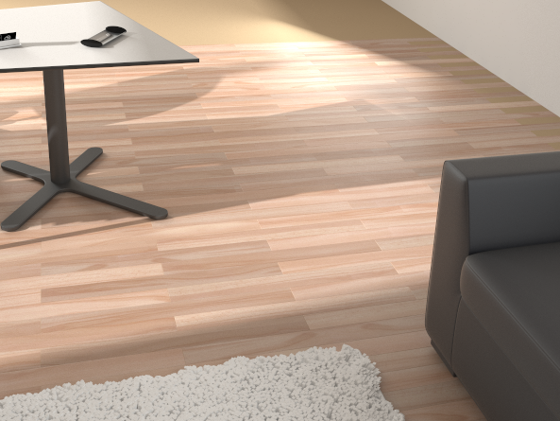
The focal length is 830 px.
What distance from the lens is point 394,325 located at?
9.12 ft

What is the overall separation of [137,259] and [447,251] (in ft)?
3.99

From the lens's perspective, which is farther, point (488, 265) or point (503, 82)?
point (503, 82)

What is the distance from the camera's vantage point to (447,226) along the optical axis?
2406 mm

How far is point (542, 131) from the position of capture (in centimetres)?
437

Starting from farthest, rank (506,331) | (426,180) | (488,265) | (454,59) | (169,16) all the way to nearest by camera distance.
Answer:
(169,16), (454,59), (426,180), (488,265), (506,331)

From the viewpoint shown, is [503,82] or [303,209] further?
[503,82]

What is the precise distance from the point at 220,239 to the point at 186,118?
50.6 inches

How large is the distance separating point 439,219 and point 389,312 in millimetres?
514

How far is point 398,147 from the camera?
412cm

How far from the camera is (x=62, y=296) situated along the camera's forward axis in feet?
9.45

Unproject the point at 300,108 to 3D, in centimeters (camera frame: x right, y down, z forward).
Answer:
(11, -56, 456)

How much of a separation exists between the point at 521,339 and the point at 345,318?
34.8 inches

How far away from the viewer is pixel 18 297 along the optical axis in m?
2.87

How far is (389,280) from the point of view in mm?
3025

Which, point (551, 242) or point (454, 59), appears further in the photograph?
point (454, 59)

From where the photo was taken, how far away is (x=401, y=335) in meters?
2.74

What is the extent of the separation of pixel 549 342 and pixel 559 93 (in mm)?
2947

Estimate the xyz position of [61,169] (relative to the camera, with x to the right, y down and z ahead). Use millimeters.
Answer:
(-919, -175, 3563)

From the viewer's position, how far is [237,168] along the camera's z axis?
3.83 m

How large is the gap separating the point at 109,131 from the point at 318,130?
1057 millimetres

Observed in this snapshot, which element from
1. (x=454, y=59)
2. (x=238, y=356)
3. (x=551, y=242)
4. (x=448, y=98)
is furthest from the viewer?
(x=454, y=59)

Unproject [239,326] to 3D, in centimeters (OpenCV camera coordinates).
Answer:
(-13, 37, 275)
